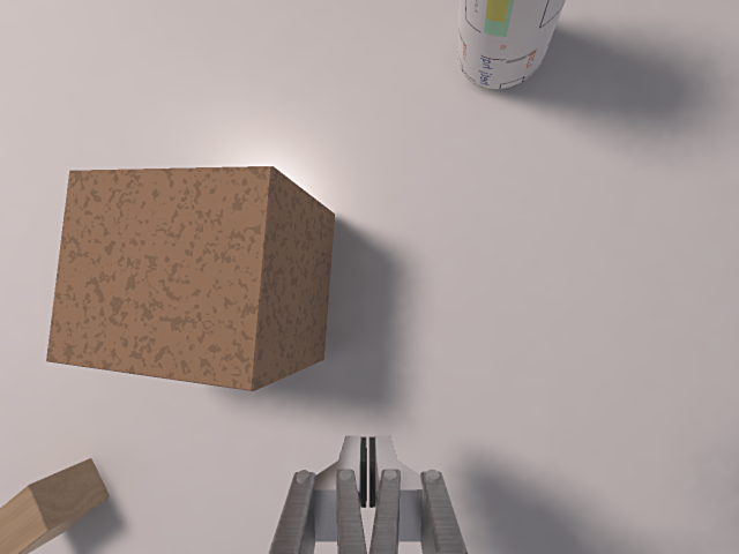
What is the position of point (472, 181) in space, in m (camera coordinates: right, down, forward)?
(0.066, -0.061, 0.223)

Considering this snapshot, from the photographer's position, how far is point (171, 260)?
0.165 metres

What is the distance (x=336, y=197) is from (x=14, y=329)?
308 mm

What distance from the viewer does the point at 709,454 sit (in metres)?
0.185

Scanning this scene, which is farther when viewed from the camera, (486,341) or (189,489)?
(189,489)

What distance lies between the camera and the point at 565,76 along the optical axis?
21.5cm

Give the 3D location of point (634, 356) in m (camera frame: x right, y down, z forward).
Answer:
(0.149, 0.044, 0.196)

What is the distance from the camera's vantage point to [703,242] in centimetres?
19.3

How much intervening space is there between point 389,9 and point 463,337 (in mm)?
231

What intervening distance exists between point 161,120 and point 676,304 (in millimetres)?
378

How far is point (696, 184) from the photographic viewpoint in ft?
0.641

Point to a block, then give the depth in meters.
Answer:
(50,507), 0.235 meters

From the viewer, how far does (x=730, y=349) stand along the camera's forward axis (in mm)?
186

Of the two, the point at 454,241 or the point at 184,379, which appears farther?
the point at 454,241

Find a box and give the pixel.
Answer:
[192,275]

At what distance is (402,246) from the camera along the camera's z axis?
23.1 centimetres

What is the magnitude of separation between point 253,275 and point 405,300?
0.106 meters

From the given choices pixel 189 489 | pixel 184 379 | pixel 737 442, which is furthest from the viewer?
pixel 189 489

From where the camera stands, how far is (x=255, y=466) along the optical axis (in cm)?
24.3
